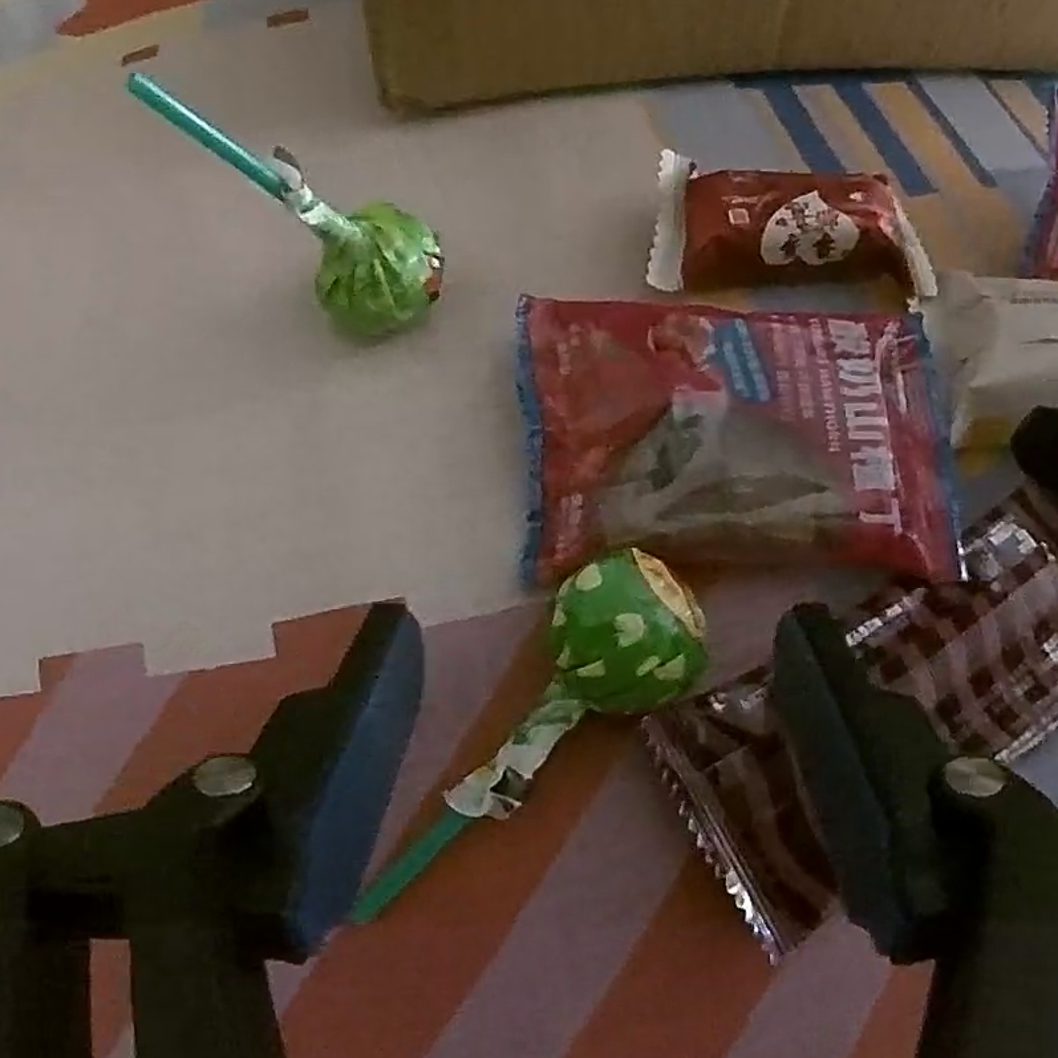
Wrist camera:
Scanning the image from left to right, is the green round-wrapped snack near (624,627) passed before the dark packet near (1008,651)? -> yes
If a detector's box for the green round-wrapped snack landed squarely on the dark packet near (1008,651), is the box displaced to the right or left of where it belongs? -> right
